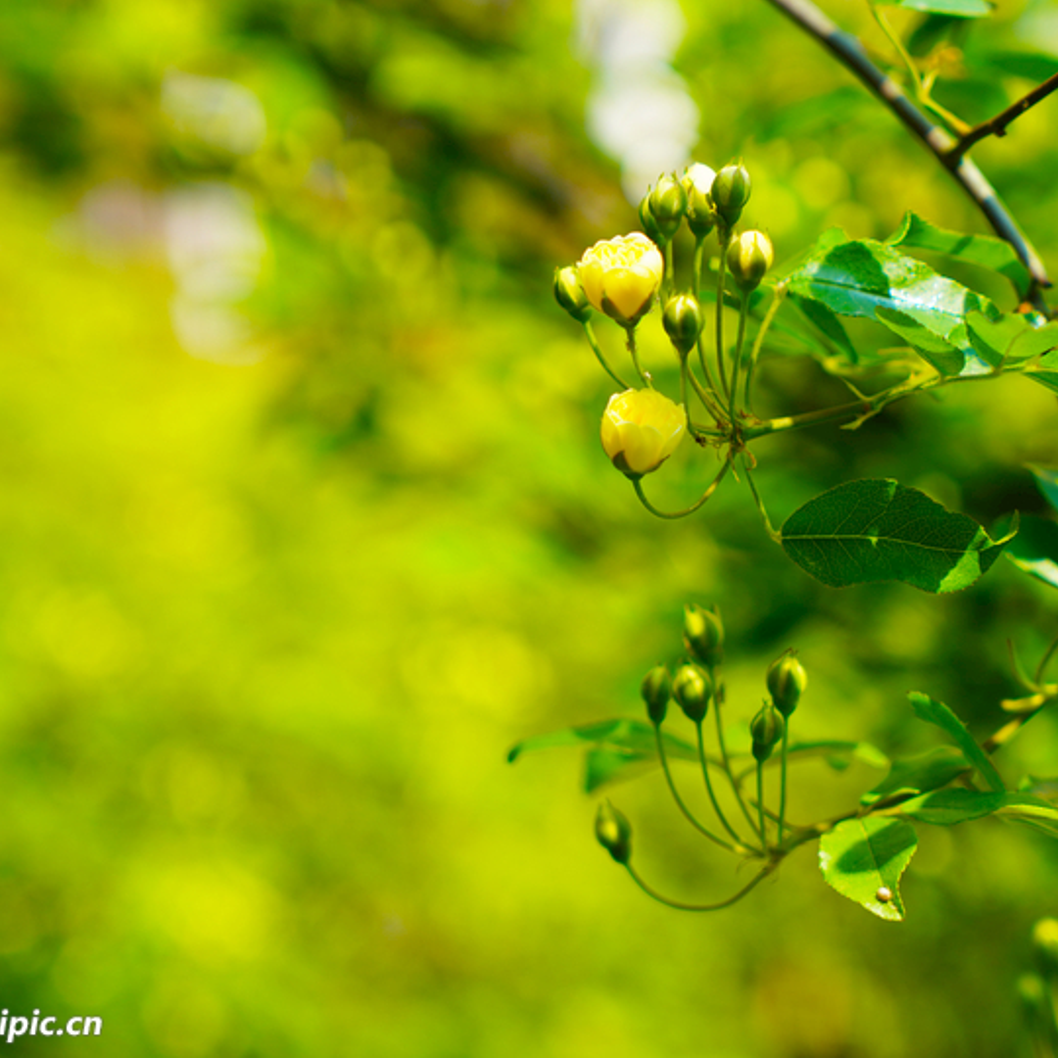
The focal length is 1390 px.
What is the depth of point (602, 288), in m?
0.200
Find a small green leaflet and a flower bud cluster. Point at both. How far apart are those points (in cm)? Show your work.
Small green leaflet: pixel (917, 306), depth ≈ 19.7 cm
Flower bud cluster: pixel (674, 302), depth ≈ 19.8 cm
Difference in the image plane ≈ 3.4 cm
Depth difference = 19.8 - 19.7 = 0.1 cm
Distance = √(difference in the image plane² + depth difference²) = √(3.4² + 0.1²) = 3.4 cm
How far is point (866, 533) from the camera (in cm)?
20.1
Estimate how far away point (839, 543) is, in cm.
20.2
